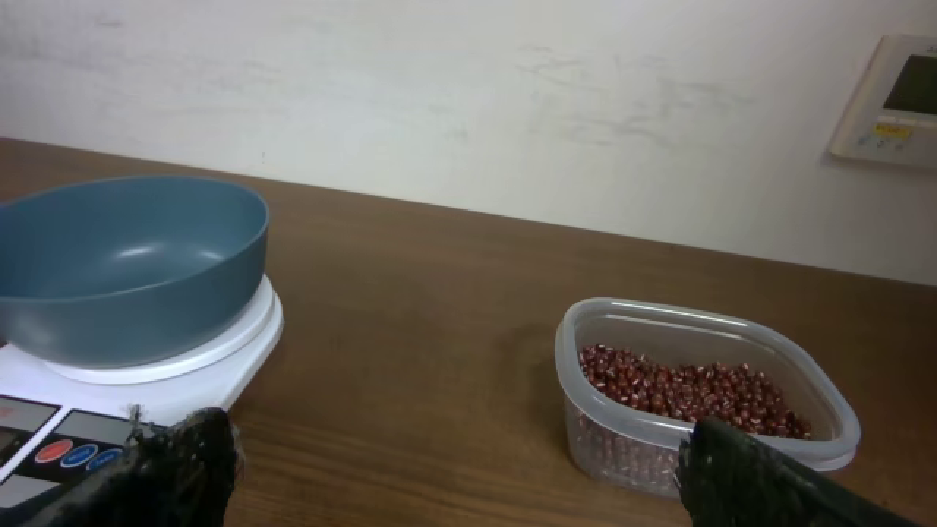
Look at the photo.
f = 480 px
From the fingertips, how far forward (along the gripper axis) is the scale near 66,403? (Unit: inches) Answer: 5.4in.
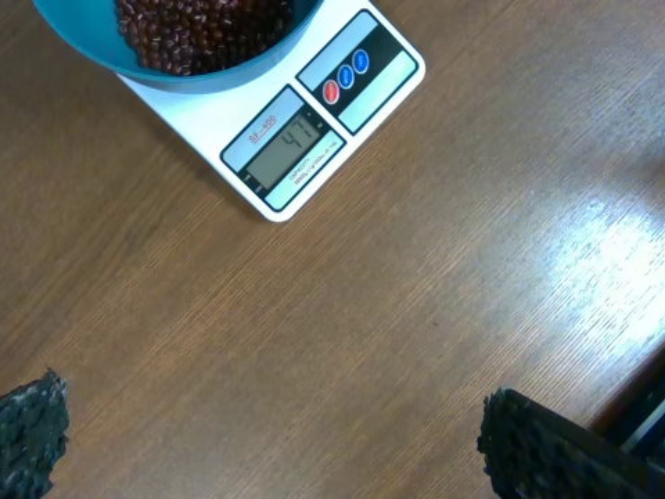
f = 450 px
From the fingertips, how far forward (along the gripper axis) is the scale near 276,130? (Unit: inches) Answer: 9.2in.
